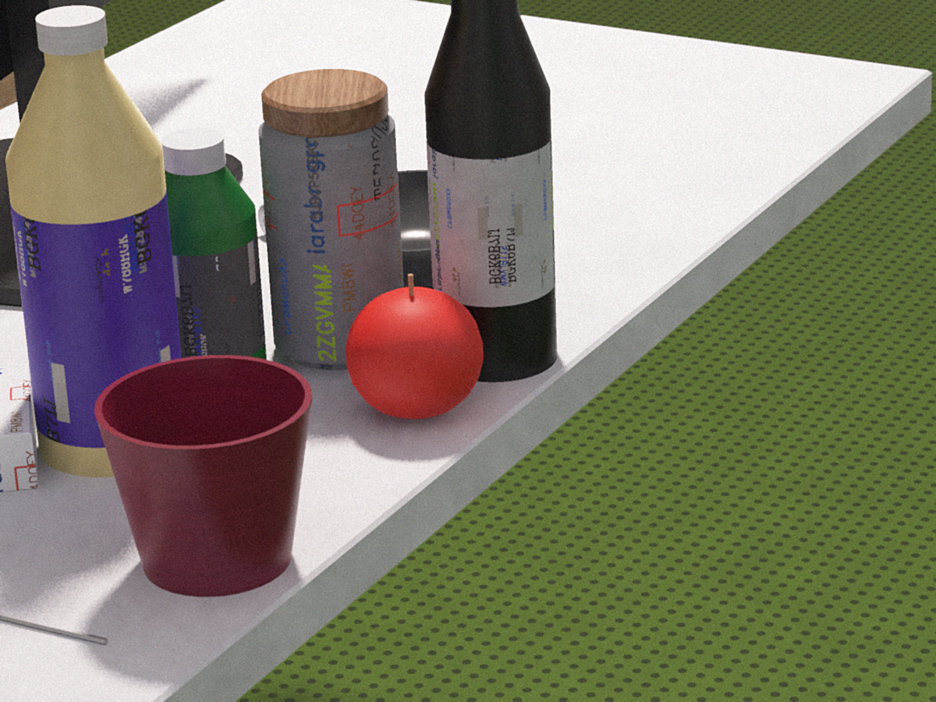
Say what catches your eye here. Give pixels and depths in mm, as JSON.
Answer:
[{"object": "bottle", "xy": [212, 249], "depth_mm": 1290}]

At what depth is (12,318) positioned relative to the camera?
55.58 inches

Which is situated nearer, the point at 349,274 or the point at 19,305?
the point at 349,274

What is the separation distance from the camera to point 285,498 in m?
1.131

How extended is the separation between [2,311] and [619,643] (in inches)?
39.41

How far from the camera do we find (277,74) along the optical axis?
1.757 m

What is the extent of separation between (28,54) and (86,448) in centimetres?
30.4

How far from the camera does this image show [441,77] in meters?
1.271

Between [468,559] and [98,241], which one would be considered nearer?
[98,241]

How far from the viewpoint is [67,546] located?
1.183 meters

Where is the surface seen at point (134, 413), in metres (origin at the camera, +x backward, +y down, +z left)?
(-1.161, 0.027, 0.142)

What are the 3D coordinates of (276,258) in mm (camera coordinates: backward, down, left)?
(-1323, -45, 93)

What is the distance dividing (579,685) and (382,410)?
1.019 metres

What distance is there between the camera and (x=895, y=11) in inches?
152.61

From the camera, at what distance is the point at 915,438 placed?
2.642 meters

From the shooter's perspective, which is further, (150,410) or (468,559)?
(468,559)

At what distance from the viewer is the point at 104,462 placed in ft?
4.064

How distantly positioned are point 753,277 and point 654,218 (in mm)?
1528
